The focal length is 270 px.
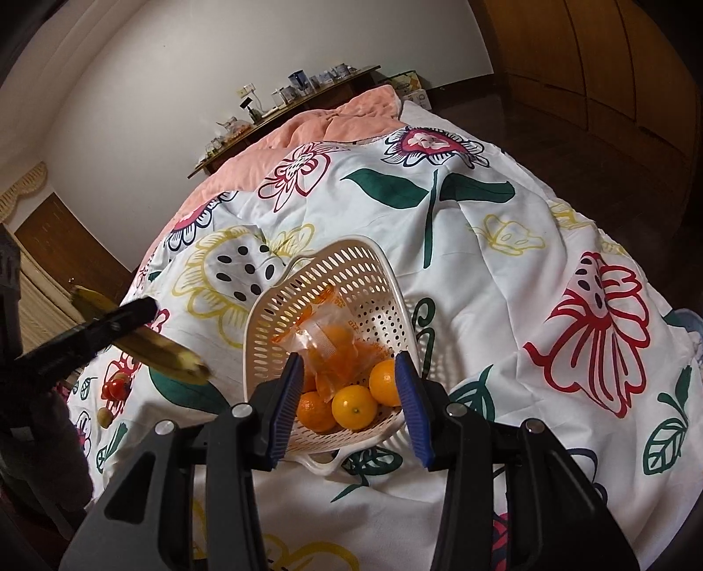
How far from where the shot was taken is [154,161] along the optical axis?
226.0 centimetres

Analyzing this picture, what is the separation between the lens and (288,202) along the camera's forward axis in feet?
1.47

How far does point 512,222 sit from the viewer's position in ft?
0.86

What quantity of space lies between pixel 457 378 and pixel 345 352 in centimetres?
9.1

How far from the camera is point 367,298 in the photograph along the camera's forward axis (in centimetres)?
26.5

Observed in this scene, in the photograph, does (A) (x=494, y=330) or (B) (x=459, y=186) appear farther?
(B) (x=459, y=186)

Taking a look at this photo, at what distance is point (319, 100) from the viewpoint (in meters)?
1.90

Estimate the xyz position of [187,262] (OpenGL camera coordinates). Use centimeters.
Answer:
(-23.2, 3.9, -33.7)

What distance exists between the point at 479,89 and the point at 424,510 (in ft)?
11.47

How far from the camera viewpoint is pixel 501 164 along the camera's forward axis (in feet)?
1.44

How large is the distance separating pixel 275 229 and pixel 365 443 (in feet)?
1.27

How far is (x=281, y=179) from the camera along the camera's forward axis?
0.51 meters

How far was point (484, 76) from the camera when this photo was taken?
2.07 metres

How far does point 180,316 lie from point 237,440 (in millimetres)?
249

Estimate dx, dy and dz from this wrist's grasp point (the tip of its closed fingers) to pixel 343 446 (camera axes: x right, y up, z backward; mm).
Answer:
(-5, -64, -23)

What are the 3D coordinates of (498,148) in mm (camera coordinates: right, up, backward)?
(337, 321, -484)

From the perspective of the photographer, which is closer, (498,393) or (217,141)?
(498,393)

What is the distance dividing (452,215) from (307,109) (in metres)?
2.25

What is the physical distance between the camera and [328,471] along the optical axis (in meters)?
0.15

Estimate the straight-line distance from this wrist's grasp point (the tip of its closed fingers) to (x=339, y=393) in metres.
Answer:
0.09

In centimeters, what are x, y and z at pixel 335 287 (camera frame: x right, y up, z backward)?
(-1.3, 0.2, -26.2)

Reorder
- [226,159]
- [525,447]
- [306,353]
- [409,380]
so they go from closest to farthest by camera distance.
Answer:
[525,447], [409,380], [306,353], [226,159]

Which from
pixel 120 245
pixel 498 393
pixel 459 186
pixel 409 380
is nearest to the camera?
pixel 409 380

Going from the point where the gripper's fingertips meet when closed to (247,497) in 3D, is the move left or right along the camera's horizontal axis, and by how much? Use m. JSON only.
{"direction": "left", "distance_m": 0.025}

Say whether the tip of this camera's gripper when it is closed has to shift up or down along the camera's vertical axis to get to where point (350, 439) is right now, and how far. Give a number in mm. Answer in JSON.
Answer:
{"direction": "down", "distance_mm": 75}

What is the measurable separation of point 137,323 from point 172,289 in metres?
0.19

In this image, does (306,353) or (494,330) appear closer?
(494,330)
